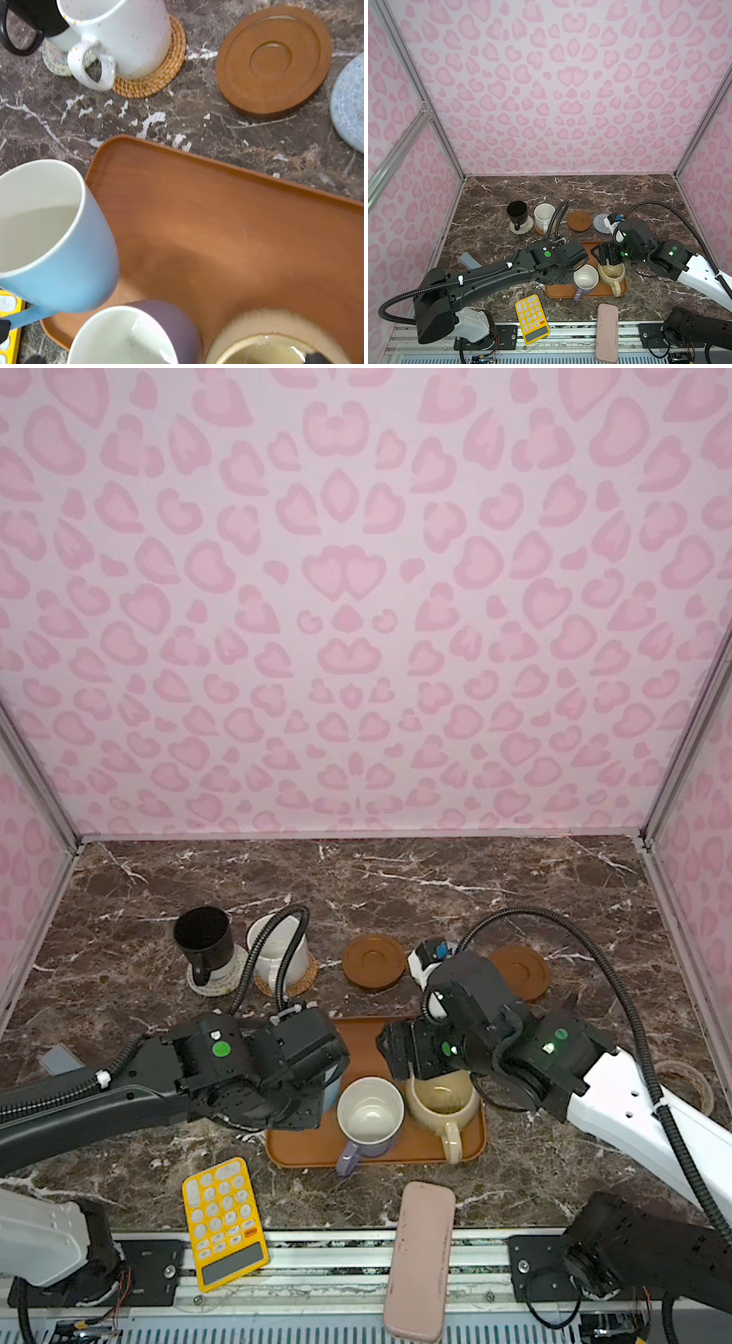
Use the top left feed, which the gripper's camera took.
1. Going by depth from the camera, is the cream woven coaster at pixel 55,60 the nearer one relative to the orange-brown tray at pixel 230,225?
no
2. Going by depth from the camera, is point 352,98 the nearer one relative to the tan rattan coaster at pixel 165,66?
yes
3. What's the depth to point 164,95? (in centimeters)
33.8 cm
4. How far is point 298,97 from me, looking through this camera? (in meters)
0.279 m
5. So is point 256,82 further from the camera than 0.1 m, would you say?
yes
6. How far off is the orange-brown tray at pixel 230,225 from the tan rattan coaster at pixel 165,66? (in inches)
7.4 in
